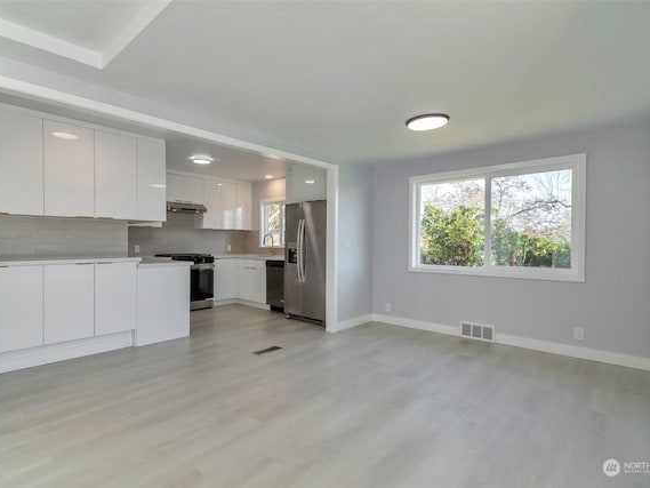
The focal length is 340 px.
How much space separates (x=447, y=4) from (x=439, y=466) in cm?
242

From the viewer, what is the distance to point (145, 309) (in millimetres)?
3880

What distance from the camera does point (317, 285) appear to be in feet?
16.3

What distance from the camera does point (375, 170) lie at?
211 inches

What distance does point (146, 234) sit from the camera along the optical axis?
5960 mm

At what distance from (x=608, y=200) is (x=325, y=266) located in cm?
329

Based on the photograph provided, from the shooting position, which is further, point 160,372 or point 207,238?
point 207,238

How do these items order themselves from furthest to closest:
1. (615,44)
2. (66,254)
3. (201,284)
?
(201,284) → (66,254) → (615,44)

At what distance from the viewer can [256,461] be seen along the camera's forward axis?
189 cm

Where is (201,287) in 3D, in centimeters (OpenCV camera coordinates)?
(-216, 76, 591)

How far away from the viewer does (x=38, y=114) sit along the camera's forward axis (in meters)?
3.17

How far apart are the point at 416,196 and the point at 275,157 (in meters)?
2.15

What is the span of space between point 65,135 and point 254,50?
97.6 inches

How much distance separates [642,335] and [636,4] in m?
3.07

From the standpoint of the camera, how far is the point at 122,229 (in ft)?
14.0

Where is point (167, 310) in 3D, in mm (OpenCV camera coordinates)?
(-1902, 798, 4076)

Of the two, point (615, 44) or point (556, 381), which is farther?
point (556, 381)

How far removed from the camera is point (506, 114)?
3.13 meters

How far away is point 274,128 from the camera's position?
3.58m

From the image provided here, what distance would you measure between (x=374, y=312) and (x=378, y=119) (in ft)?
10.1

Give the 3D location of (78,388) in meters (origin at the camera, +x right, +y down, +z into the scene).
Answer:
(-2.02, 1.18, 2.76)

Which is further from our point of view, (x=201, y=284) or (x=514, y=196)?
(x=201, y=284)

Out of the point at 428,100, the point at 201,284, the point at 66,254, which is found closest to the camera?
the point at 428,100
